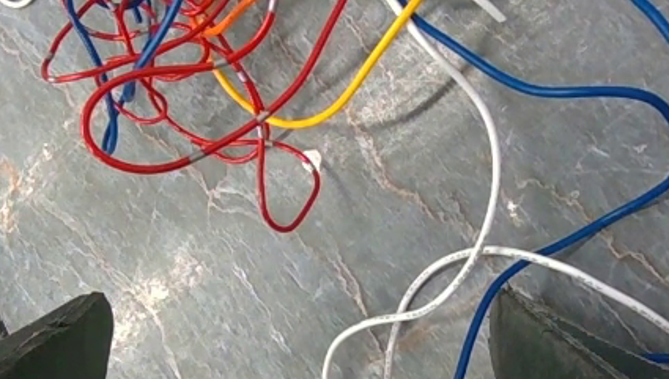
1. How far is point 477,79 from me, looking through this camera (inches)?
approx. 6.4 inches
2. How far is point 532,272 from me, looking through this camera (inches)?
approx. 6.2 inches
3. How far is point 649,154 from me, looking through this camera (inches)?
approx. 5.7 inches
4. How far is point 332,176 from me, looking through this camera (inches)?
approx. 7.2 inches
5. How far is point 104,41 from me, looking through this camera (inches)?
approx. 8.6 inches
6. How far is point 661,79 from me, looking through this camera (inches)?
approx. 5.7 inches
